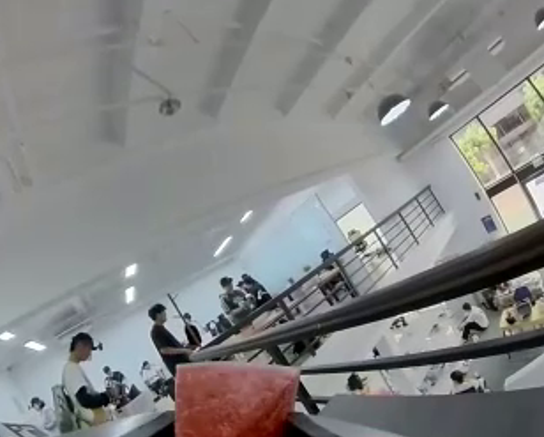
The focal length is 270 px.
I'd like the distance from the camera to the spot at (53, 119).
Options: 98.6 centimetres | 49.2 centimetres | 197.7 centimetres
197.7 centimetres
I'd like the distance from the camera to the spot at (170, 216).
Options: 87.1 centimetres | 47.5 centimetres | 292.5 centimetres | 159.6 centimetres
292.5 centimetres
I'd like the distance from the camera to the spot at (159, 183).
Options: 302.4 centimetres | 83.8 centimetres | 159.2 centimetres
302.4 centimetres
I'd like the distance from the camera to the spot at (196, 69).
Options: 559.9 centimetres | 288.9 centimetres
288.9 centimetres
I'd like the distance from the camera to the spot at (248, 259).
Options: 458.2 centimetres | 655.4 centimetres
655.4 centimetres
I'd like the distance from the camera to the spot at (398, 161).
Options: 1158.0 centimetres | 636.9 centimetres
636.9 centimetres
